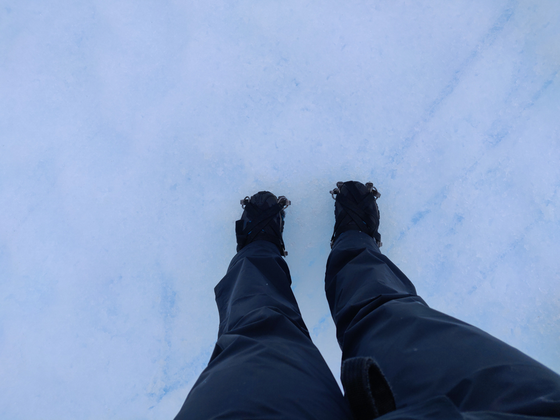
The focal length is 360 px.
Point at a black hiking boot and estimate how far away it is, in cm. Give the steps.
Position in the image: (356, 209)
Endpoints: (350, 181), (377, 246)
Size in pixels = √((377 − 350)² + (246 − 181)²) = 70 px
True size ≈ 17.0 cm
Depth = focal length × true size / size in pixels = 360 × 17.0 / 70 = 87.4 cm
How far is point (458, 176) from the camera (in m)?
0.91
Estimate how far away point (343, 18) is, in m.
0.91
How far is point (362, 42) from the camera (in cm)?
91.1
